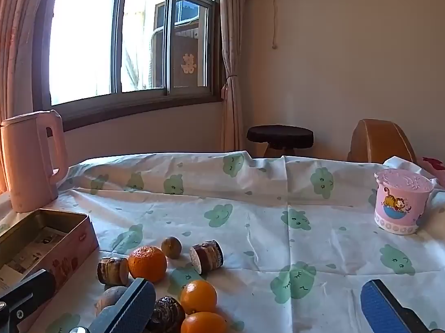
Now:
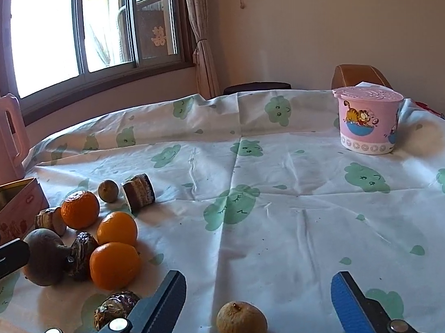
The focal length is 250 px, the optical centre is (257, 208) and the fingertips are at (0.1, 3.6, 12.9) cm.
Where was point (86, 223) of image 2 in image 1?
[155, 279]
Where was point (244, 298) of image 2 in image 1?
out of view
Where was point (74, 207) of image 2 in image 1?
[146, 264]
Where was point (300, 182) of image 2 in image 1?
[346, 262]
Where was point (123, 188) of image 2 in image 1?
[187, 247]
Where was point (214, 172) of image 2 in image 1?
[273, 244]
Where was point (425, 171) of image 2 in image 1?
[443, 254]
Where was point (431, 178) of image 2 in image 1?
out of view
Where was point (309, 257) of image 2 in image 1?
[358, 332]
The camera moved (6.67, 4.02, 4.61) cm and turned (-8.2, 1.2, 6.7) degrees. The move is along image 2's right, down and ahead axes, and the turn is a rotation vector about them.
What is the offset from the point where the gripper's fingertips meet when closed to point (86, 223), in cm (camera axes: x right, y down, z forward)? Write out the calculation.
In image 1: (155, 279)
Lens distortion: too large to triangulate
Depth by eye ≈ 21.6 cm
Right of the camera ≈ -17.7 cm
Down from the camera ≈ 1.6 cm
Offset = (right, down, depth) − fingertips = (-17.7, 1.6, 21.6) − (0.1, 3.6, 12.9) = (-17.8, -2.0, 8.7) cm
If I closed now, would that point be between the fingertips? no
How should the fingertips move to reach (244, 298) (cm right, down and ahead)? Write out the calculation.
In image 1: out of view, so can't triangulate
Depth by eye ≈ 15.0 cm
Right of the camera ≈ -0.8 cm
Down from the camera ≈ 5.7 cm
Offset = (right, down, depth) − fingertips = (-0.8, 5.7, 15.0) − (0.1, 3.6, 12.9) = (-0.9, 2.1, 2.1) cm
If I closed now, would that point be between the fingertips? no
